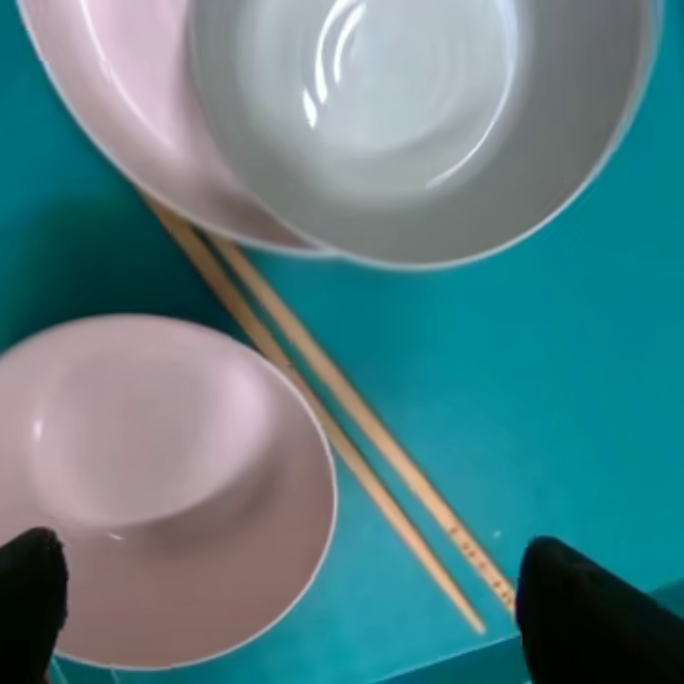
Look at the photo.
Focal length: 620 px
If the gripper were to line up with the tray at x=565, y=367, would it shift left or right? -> Going by the photo, right.
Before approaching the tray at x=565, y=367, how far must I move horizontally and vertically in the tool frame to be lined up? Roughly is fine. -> Shift 10 centimeters to the right and 4 centimeters down.
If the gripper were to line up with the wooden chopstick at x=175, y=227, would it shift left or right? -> Going by the photo, left.
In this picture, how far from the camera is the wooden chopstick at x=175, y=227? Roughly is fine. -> It's roughly 21 centimeters from the lens.
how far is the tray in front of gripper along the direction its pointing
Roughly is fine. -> The tray is 14 centimeters ahead.
